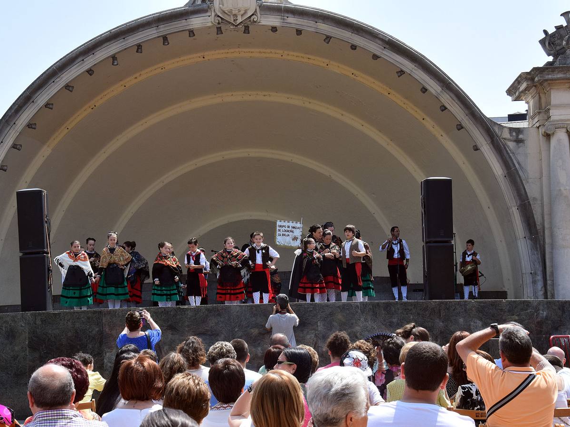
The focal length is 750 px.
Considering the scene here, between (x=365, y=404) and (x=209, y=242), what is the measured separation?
18.6m

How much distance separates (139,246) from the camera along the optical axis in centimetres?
1993

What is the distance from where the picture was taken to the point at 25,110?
46.0ft

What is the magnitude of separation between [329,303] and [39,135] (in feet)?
26.3

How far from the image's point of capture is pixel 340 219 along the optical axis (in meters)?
20.3

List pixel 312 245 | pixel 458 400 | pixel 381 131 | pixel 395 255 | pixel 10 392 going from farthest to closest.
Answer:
pixel 381 131, pixel 395 255, pixel 312 245, pixel 10 392, pixel 458 400

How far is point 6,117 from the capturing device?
13912 mm

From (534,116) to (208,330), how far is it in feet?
26.2

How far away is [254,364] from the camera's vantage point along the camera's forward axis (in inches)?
394

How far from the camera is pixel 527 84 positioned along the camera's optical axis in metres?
14.2

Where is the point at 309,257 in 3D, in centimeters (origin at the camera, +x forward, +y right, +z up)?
(1245, 40, -73)

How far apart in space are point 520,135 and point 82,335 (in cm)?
892

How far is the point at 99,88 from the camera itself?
15.5 meters

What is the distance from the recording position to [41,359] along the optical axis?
9757mm

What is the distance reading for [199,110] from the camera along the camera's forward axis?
709 inches

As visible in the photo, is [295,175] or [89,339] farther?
[295,175]

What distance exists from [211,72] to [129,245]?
14.9 ft

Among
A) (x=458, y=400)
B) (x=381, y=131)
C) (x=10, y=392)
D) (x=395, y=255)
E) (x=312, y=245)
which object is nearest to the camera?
(x=458, y=400)

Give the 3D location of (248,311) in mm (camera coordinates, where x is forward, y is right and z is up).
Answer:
(10115, -490, -1322)

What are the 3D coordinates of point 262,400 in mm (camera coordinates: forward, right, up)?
(3128, -92, -781)

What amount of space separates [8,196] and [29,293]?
5224 mm

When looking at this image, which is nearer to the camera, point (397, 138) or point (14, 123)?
point (14, 123)
